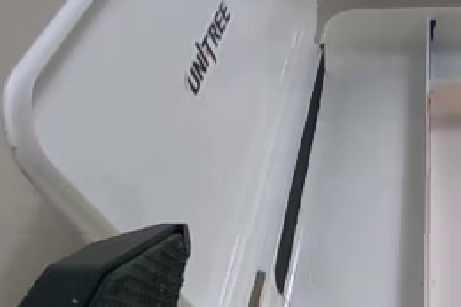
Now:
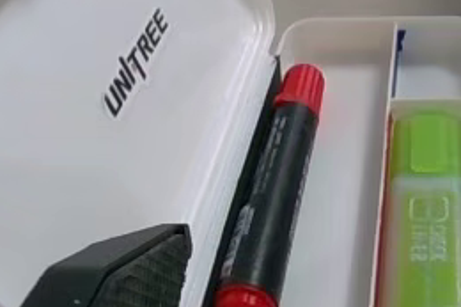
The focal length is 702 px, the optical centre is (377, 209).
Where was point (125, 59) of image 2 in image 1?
[199, 44]
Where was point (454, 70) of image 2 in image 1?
out of view
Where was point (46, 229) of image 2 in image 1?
[153, 184]
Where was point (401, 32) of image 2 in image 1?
[433, 22]
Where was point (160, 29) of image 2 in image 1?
[225, 18]
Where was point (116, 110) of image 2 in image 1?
[196, 89]
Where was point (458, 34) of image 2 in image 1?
out of view
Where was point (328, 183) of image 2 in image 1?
[374, 155]
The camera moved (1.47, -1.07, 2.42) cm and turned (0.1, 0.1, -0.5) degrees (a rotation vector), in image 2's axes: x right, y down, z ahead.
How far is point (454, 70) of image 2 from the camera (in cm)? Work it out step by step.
Same point in image 1: out of view, so can't triangulate
Estimated depth ≈ 28.7 cm
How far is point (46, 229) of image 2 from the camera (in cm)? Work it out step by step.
Same point in image 1: (153, 184)
Lens distortion: small
Corrected for the turn = (153, 184) rotated by (-0.1, -0.1, 0.5) degrees = (152, 183)
Shift in x = 152 - 46 = 106 px
Pixels from centre = 152 - 377 = -225 px
Depth = (focal length * move right - pixels from centre * move ahead) / shift = (702 * 1.47 - (-225) * 2.42) / 106 = (1031.94 - (-544.5)) / 106 = 1576.44 / 106 = 14.9 cm
